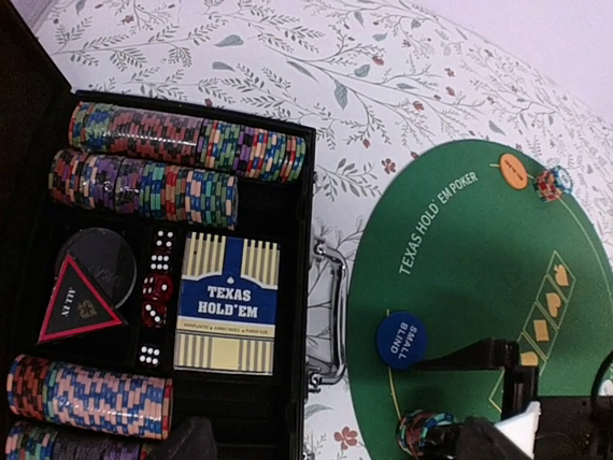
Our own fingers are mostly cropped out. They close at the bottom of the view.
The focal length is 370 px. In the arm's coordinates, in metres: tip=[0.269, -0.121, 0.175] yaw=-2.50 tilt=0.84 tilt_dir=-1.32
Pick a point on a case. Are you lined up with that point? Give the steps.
Case: at (254, 413)
Going straight down, the gripper lands at: (247, 394)
Gap right in the picture ≈ 0.005 m
Gap up in the picture ≈ -0.013 m
Picture right, in the arm's axes = (cos(yaw), sin(yaw)) = (cos(-2.50), sin(-2.50)) = (-0.801, -0.598)
Picture up, in the arm's axes = (-sin(yaw), cos(yaw)) = (0.598, -0.801)
Move = gap right × picture right + gap up × picture up = 0.005 × (-0.801, -0.598) + (-0.013) × (0.598, -0.801) = (-0.012, 0.007) m
Goal = tip + move = (0.269, -0.121) + (-0.012, 0.007) = (0.257, -0.114) m
Distance to move = √((-0.012)² + 0.007²) = 0.014 m
Lined up (within 0.02 m)? 0.014 < 0.02, so yes
